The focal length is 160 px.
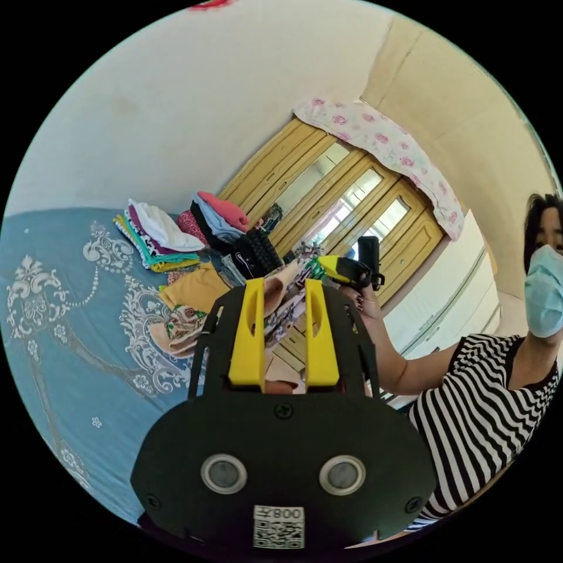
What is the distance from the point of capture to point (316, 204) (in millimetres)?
1250

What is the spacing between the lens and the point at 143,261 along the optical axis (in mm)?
529

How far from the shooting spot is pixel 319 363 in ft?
0.22

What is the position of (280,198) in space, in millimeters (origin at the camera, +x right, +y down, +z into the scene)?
(-28, -728, 1272)

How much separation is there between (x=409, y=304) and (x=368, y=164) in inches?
52.13

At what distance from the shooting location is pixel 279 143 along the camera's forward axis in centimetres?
111.7

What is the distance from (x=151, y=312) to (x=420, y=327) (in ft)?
6.61

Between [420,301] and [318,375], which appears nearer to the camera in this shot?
[318,375]

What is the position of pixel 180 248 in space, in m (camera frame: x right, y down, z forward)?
(-0.435, -0.156, 0.606)

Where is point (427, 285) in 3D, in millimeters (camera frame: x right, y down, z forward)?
(1347, -1, 1191)

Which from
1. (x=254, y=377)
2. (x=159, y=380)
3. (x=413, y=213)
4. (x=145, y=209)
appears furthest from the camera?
(x=413, y=213)

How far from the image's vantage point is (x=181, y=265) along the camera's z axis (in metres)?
0.69

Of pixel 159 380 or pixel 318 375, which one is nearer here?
pixel 318 375

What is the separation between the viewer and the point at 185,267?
0.73m

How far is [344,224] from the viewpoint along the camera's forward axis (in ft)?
4.15

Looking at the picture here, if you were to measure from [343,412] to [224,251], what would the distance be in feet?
3.47

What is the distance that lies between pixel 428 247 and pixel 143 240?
6.856ft

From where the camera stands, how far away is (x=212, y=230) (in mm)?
885

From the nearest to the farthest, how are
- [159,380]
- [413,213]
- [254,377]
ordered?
[254,377] → [159,380] → [413,213]

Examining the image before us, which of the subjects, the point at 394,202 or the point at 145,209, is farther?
the point at 394,202

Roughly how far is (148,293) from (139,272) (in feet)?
0.38

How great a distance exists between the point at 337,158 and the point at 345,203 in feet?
1.47

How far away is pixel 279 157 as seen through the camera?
115.0 centimetres
